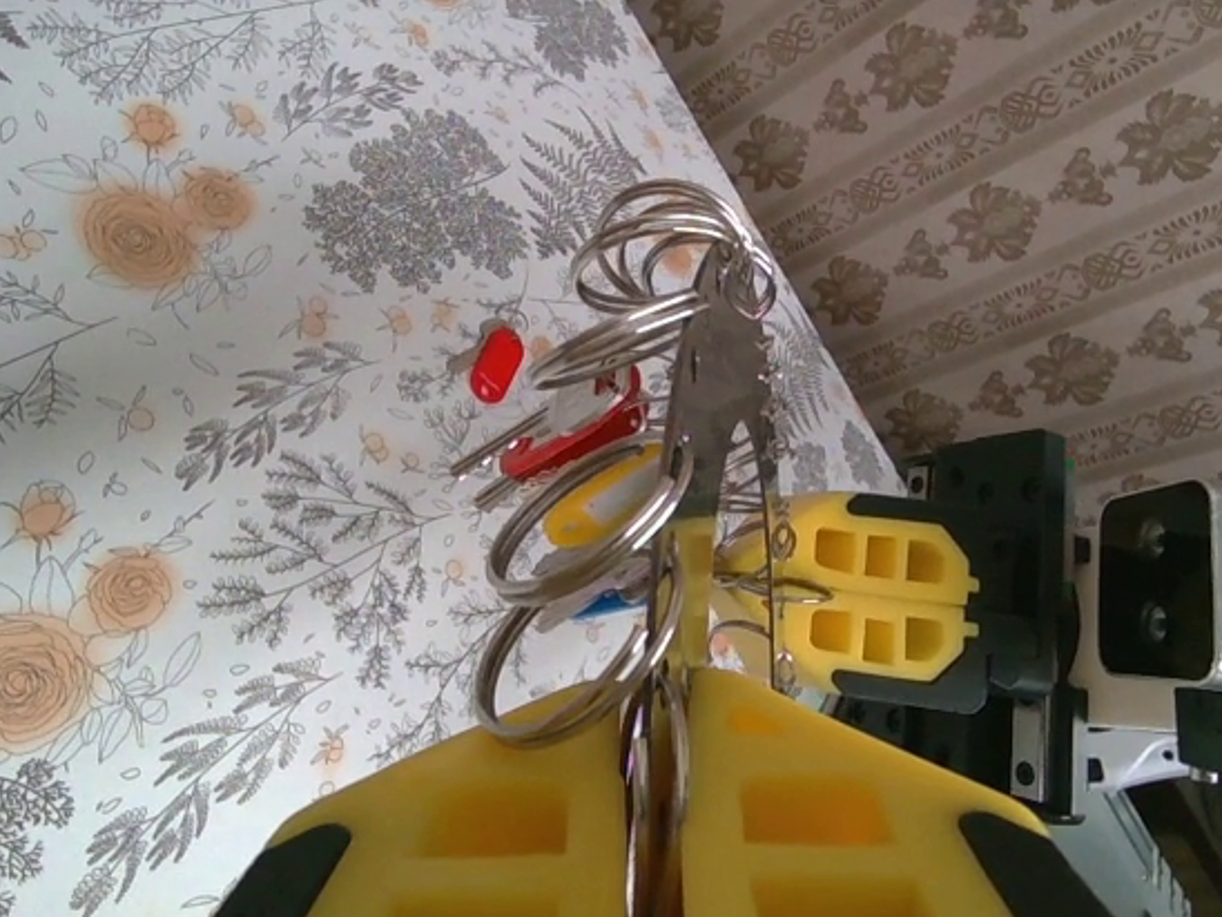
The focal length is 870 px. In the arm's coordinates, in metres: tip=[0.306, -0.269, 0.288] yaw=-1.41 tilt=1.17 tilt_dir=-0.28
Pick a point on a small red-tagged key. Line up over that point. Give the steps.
Small red-tagged key: pixel (502, 351)
Where the gripper would land: (17, 845)
Offset right in the image ≈ 0.152 m
Offset up in the image ≈ 0.244 m
Image right, in the arm's axes = (cos(yaw), sin(yaw)) = (cos(-1.41), sin(-1.41)) = (0.160, -0.987)
Image up, in the arm's axes = (-sin(yaw), cos(yaw)) = (0.987, 0.160)
Move = offset right × image right + offset up × image up = 0.152 × (0.160, -0.987) + 0.244 × (0.987, 0.160) = (0.265, -0.111) m
Target = tip + move = (0.306, -0.269) + (0.265, -0.111) = (0.571, -0.380) m
Length of the move = √(0.265² + (-0.111)²) = 0.287 m
Lined up to begin with (within 0.02 m)? 0.287 ≥ 0.02, so no
